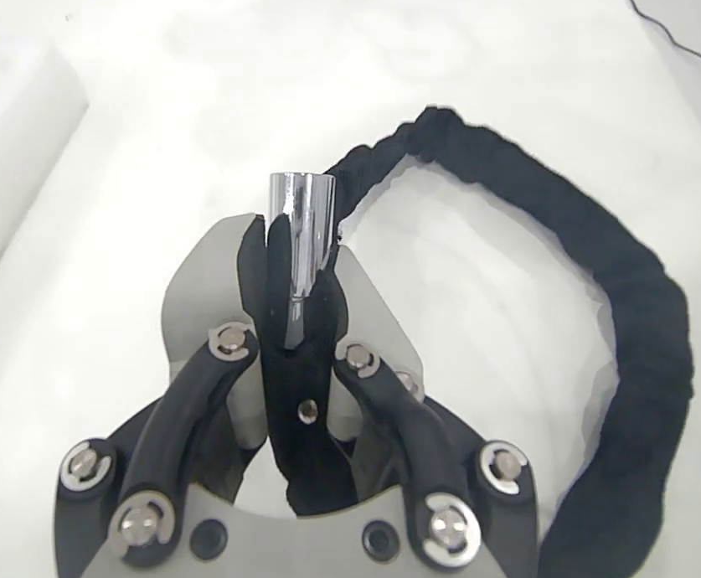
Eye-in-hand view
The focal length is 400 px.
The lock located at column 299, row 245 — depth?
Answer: 11 cm
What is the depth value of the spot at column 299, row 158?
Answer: 23 cm
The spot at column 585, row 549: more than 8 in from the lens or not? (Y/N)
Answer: N
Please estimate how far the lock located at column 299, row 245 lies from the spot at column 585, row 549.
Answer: 15 cm
